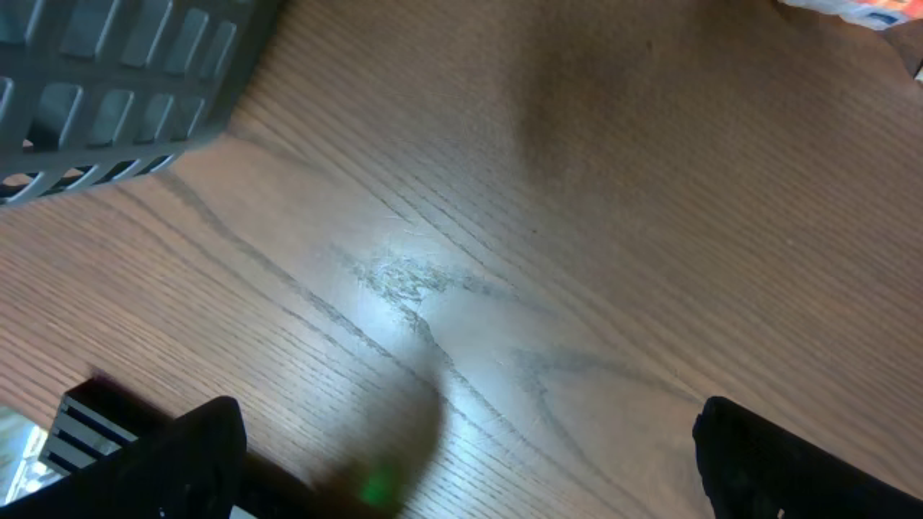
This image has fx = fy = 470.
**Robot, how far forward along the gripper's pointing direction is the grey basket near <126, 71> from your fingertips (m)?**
Around 0.099 meters forward.

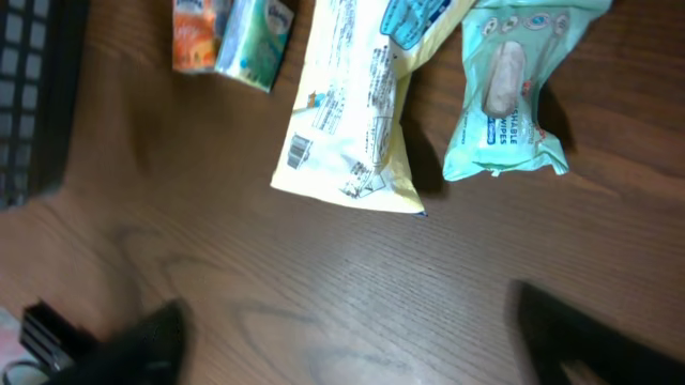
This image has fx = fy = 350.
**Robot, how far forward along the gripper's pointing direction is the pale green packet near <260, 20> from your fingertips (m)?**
Around 0.239 meters forward.

